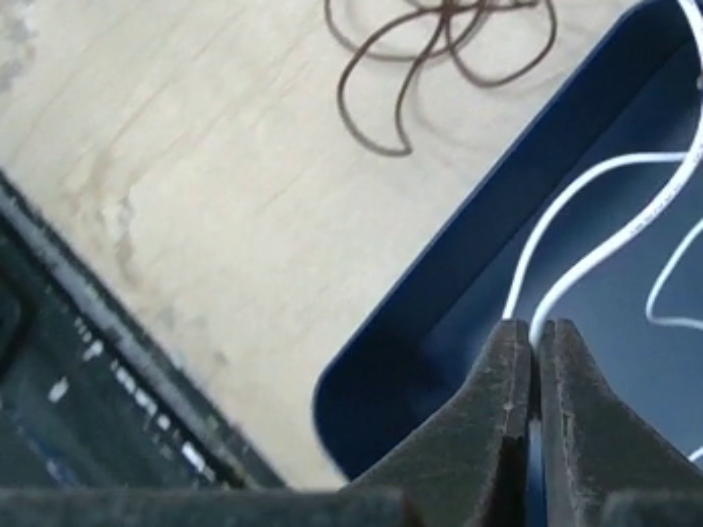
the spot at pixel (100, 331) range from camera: 443 mm
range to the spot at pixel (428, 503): 75 mm
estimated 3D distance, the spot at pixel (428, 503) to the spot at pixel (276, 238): 311 mm
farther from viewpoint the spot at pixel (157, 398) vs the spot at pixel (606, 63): the spot at pixel (157, 398)
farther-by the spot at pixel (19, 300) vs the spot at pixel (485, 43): 138 mm
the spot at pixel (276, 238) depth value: 382 mm
